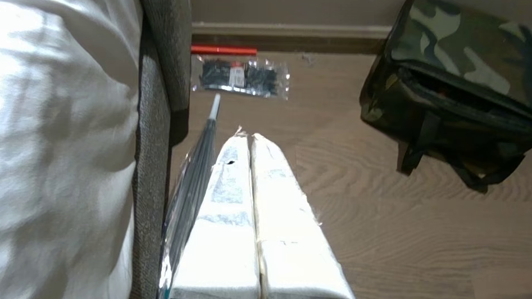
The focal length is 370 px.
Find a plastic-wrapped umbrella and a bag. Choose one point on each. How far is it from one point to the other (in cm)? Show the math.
Plastic-wrapped umbrella: pixel (194, 175), depth ≈ 73.3 cm
Bag: pixel (467, 93), depth ≈ 64.0 cm
Offset in the image plane ≈ 51.0 cm
Depth offset = 73.3 - 64.0 = 9.3 cm
Total distance = √(offset in the image plane² + depth offset²) = √(51.0² + 9.3²) = 51.8 cm
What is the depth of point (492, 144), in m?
0.67
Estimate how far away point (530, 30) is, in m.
0.67
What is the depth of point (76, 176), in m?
0.26
